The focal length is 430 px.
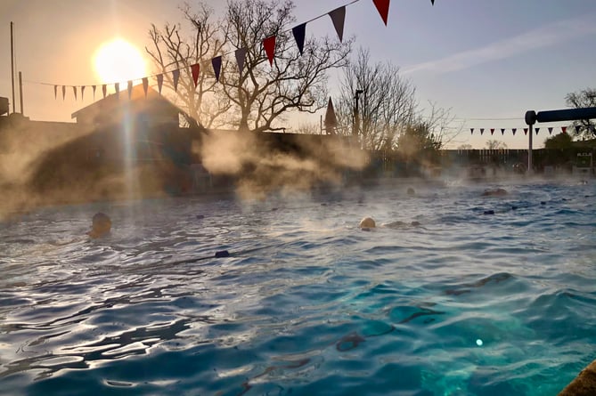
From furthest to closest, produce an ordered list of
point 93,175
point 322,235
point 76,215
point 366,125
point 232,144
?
point 366,125
point 232,144
point 93,175
point 76,215
point 322,235

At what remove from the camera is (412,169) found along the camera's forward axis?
24844mm

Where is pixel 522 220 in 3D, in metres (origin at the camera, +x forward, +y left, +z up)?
(8.23, -4.28, -0.42)

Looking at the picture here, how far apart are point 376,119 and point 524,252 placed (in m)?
20.2

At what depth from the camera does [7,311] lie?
3488mm

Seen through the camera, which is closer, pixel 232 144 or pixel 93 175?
pixel 93 175

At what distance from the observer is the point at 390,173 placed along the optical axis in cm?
2341

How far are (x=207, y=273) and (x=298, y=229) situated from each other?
11.2 feet

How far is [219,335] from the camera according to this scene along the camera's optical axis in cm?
287

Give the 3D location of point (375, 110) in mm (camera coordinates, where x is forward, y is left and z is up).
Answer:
(24531, -4399, 4956)

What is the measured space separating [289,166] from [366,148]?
5668mm

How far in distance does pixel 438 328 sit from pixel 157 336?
1896 mm

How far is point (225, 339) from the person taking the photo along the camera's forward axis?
280 centimetres

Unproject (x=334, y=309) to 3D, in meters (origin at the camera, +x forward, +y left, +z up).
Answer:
(3.33, -0.28, -0.86)

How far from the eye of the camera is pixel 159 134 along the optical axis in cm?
1836

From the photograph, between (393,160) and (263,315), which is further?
(393,160)

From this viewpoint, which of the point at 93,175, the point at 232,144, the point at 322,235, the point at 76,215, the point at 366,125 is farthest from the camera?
the point at 366,125

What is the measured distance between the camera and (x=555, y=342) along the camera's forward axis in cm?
274

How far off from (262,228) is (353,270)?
3.76 m

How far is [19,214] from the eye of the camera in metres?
10.5

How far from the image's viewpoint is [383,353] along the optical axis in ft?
8.48

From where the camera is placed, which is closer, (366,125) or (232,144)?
(232,144)

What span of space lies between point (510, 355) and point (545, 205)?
31.8ft
